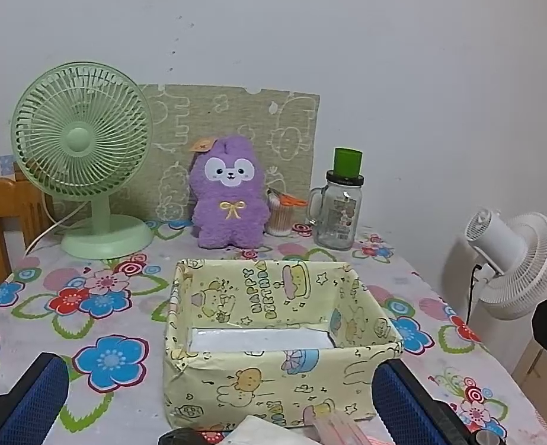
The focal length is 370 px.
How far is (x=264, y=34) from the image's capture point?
0.662m

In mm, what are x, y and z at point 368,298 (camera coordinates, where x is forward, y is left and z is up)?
(350, -96, -73)

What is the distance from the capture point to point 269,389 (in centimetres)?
26.2

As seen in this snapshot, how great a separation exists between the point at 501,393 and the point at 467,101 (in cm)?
71.0

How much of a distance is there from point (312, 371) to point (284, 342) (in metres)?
0.140

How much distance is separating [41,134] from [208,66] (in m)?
0.355

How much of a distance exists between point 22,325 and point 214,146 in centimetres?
46.6

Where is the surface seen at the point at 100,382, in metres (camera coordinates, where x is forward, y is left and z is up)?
(0.313, 0.172, -0.162)

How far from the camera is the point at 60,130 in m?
0.433

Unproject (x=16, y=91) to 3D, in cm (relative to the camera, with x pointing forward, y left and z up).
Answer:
(58.0, 51.4, 28.6)

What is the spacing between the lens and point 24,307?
0.401 meters

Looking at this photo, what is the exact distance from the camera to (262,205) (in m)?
0.673

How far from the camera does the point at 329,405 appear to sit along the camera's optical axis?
28.9 centimetres

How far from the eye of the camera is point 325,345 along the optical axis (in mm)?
402

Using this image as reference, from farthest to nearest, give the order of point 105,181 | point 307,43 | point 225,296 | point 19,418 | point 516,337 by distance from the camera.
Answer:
1. point 516,337
2. point 307,43
3. point 105,181
4. point 225,296
5. point 19,418

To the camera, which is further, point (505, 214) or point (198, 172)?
point (505, 214)

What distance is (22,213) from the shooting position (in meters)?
0.634

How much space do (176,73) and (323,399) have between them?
0.620m

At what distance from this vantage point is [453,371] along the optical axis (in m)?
0.387

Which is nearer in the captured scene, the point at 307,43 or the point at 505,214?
the point at 307,43

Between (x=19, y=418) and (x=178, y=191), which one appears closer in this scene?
(x=19, y=418)

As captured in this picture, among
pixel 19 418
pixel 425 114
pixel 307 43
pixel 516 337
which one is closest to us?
pixel 19 418

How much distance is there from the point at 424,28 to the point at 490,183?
454 millimetres
